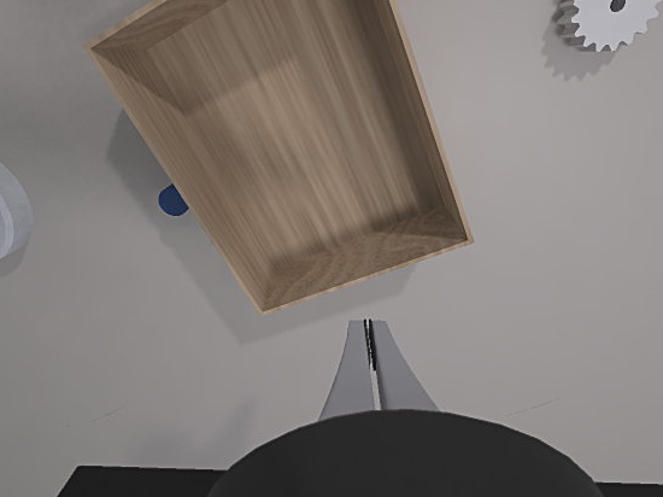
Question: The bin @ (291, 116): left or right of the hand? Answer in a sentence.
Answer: The lateral correction needed for the bin @ (291, 116) is to the left.

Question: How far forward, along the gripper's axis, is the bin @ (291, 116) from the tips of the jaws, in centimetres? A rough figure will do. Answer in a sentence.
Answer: The approach-axis offset between the TCP and the bin @ (291, 116) is 13 cm.

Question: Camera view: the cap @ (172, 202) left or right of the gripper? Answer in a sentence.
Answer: Aligning the TCP with the cap @ (172, 202) requires a shift to the left.

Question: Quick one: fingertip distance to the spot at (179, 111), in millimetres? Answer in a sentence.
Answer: The distance separating the spot at (179, 111) from the fingertips is 174 mm.

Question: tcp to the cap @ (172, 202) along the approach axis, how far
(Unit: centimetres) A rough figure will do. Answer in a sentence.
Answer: Projected onto the approach axis, the distance from the fingertips to the cap @ (172, 202) comes to 11 cm.

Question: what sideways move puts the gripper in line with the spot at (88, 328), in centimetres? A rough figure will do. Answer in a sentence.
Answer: The side-to-side move that centers the gripper on the spot at (88, 328) is 22 cm left.

